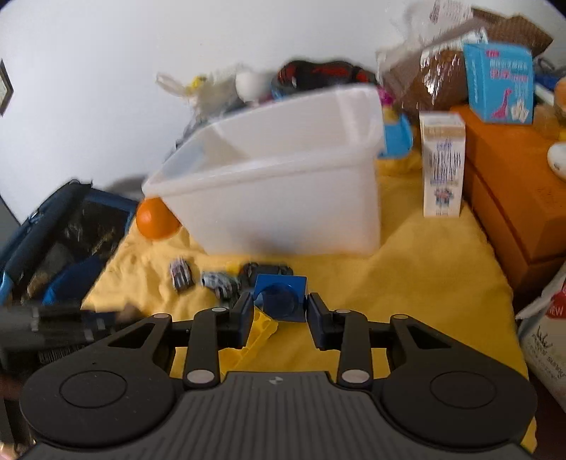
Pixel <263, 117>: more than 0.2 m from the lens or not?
Yep
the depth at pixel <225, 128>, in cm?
Around 38.8 cm
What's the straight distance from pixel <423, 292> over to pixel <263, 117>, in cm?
Around 31.3 cm
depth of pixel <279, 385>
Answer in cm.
Around 5.5 cm
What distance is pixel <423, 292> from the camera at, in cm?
Around 21.8 cm
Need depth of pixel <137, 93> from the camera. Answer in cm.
Around 70.9 cm
